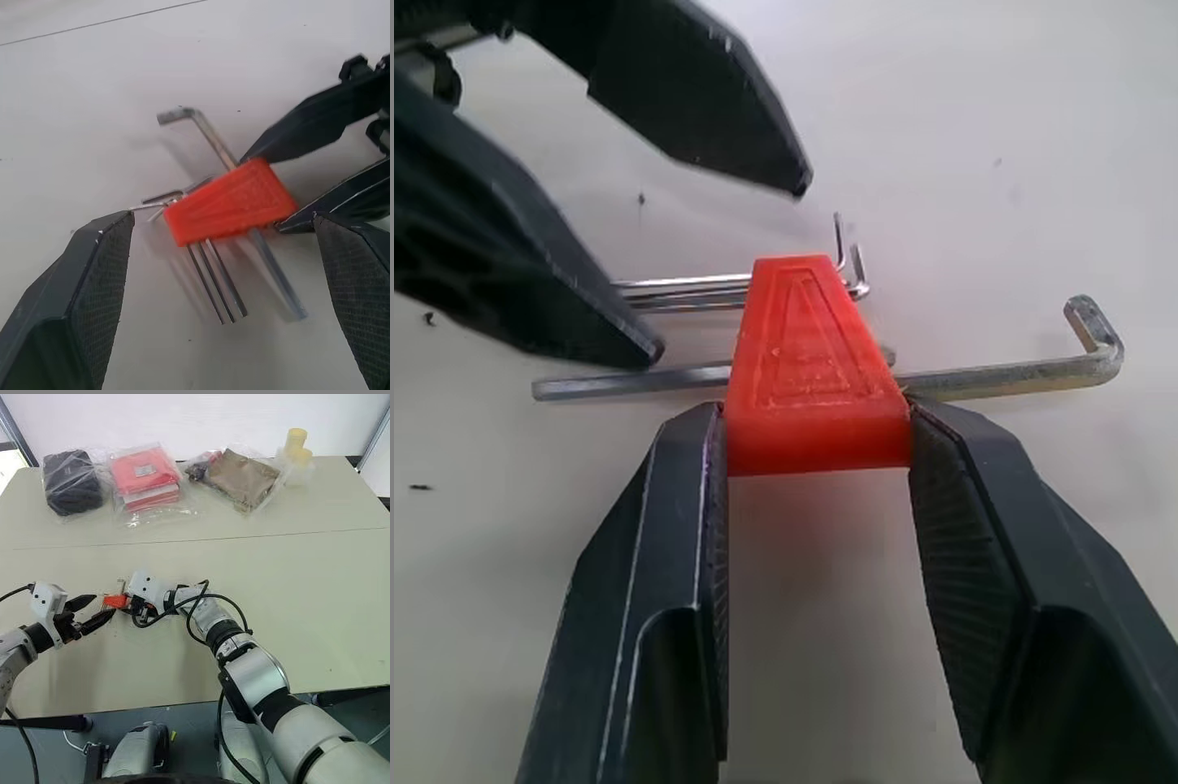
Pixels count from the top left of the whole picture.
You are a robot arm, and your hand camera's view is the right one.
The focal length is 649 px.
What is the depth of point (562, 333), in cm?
8.6
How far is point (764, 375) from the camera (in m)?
0.10
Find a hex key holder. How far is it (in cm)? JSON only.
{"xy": [807, 379], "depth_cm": 10.0}
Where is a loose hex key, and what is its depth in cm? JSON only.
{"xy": [1004, 375], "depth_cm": 12.6}
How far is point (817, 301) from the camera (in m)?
0.12
